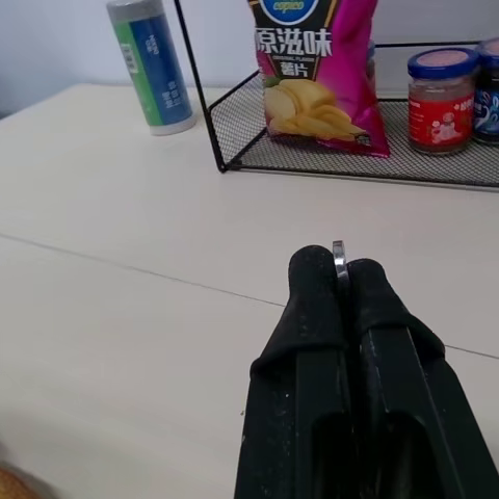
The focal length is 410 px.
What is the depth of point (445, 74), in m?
0.34
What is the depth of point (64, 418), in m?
0.21
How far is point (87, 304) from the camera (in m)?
0.29
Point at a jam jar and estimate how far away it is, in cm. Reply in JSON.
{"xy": [441, 94], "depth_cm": 34.5}
